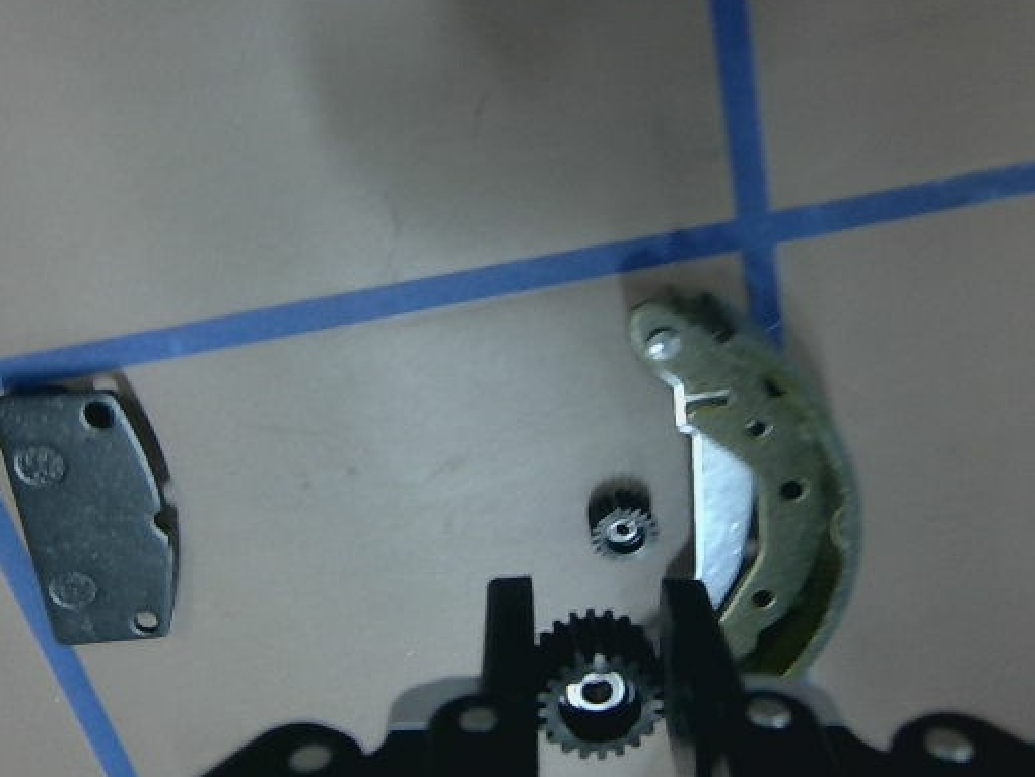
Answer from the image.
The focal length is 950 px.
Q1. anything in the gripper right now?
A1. Yes, there's a dark toothed gear with a shiny center hub between its fingers.

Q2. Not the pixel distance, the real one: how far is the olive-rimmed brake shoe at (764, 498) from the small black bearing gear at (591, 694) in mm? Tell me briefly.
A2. It comes to 143 millimeters.

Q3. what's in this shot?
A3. A wrist-camera view of a black two-finger gripper over a brownish surface marked with blue tape, with a few metal parts, including a curved brake shoe and a flat dark plate with holes in it.

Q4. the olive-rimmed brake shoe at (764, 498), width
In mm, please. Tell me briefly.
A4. Maybe 46 millimeters.

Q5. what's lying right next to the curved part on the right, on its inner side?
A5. A small toothed gear is on the surface just left of it.

